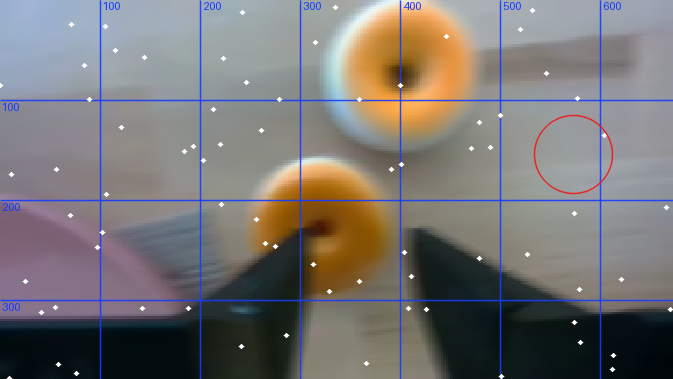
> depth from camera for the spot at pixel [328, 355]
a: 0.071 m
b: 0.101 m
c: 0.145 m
c
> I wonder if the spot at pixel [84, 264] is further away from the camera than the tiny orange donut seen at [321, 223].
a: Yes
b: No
a
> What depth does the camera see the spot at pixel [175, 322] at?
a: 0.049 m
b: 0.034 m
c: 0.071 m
b
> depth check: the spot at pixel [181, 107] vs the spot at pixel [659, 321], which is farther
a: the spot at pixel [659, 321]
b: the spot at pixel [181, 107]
b
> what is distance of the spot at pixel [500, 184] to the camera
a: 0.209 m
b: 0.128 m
b
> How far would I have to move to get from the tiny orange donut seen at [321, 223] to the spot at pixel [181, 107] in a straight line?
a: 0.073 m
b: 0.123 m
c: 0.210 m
a
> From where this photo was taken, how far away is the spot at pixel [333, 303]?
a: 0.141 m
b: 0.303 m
a
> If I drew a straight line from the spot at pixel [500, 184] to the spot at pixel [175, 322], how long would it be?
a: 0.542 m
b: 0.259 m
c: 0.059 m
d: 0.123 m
d
